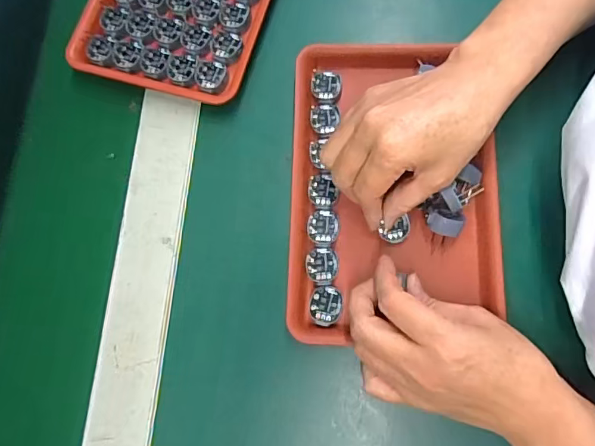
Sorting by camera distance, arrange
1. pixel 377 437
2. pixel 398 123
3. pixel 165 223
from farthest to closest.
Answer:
pixel 165 223 > pixel 377 437 > pixel 398 123

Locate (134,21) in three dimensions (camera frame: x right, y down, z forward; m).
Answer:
(-0.144, -0.180, 0.418)

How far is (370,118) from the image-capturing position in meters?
0.301

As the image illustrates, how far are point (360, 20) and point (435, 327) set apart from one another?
0.897 feet

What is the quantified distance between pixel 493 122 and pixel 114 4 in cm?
34.3

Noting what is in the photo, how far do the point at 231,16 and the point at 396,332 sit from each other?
0.296 m

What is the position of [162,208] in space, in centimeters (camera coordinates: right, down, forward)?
(-11.0, -1.4, 39.8)

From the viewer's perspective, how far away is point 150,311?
388mm

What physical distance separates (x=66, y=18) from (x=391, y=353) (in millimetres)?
1036

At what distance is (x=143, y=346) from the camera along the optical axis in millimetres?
383

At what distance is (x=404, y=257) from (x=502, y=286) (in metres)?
0.077

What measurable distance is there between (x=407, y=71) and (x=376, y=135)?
134mm

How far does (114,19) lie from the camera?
1.384ft

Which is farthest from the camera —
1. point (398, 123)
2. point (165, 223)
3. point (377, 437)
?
point (165, 223)

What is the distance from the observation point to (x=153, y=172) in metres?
0.405

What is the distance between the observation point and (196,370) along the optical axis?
37.6cm

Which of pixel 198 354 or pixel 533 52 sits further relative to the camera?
pixel 198 354

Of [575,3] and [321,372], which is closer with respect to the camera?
[575,3]

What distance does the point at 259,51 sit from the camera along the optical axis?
1.333ft

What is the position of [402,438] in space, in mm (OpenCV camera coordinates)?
(76, 154, 351)

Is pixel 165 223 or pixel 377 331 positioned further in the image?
pixel 165 223

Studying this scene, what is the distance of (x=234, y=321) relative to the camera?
38.4cm

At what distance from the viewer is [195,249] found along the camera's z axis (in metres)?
0.392
